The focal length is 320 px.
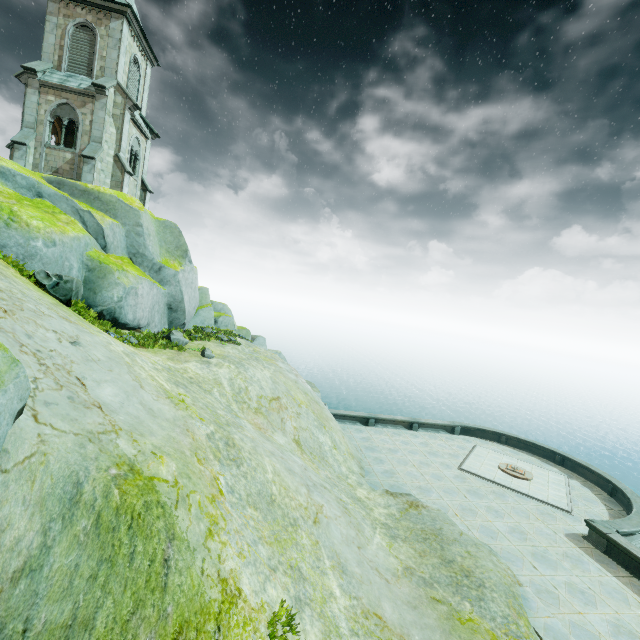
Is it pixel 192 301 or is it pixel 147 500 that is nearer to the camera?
pixel 147 500

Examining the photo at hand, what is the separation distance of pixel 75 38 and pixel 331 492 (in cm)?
3302

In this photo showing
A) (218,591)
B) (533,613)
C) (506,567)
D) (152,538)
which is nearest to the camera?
(152,538)

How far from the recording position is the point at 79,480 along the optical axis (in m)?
5.16

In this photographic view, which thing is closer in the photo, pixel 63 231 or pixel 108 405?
pixel 108 405

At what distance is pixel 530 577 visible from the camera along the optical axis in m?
11.9

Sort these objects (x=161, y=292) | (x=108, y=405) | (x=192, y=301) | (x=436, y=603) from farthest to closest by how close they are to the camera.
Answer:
(x=192, y=301) → (x=161, y=292) → (x=436, y=603) → (x=108, y=405)

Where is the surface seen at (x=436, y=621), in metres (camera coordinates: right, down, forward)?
(3.25, 8.40, 8.91)

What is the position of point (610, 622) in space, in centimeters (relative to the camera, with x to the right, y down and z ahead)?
(952, 991, 1048)

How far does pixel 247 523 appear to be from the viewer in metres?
7.59

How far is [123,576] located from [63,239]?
507 inches

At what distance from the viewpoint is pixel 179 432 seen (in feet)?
26.0

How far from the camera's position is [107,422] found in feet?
20.8

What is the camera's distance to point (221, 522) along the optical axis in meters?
6.77

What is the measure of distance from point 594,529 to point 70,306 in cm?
2335

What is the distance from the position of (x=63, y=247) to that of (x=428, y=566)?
18.1 meters

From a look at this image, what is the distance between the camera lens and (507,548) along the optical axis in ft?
43.8

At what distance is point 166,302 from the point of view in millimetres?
19016

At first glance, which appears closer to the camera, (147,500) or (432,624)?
(147,500)

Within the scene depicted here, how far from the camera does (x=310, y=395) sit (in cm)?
2033

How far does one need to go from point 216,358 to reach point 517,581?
15124 millimetres

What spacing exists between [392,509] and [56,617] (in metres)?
12.7

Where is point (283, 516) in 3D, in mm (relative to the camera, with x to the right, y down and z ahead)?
(-1044, 5623, 9156)
